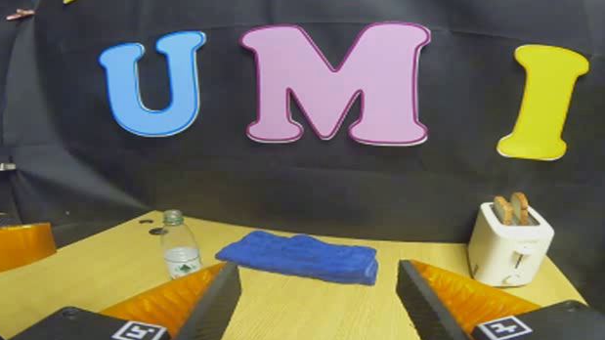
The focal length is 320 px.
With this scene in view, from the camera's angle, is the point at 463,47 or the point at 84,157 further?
the point at 84,157

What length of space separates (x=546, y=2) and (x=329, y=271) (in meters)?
0.822

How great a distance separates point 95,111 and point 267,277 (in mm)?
699

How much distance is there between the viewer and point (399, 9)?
1.773 feet

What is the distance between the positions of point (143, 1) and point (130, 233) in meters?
0.716

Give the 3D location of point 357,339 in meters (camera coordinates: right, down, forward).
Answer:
(0.084, 0.310, 0.427)

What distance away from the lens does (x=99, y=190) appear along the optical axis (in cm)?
83.2

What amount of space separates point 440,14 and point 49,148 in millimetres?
1131

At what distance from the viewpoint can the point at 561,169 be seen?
0.545 meters

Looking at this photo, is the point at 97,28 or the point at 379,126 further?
the point at 97,28

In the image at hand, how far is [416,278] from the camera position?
123 millimetres

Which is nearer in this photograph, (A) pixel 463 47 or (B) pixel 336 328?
(B) pixel 336 328

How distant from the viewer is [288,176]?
27.69 inches

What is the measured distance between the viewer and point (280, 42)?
2.013 feet

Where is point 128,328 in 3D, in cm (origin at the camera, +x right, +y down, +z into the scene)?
(-5.3, 5.5, 7.2)

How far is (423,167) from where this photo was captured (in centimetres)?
63.2

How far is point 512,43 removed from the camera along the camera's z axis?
49.5cm

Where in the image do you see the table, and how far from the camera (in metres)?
[332,328], 0.459 metres
